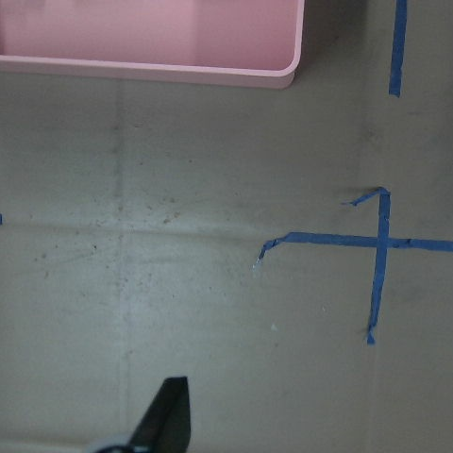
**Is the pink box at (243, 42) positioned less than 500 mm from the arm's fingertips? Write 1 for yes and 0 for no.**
1

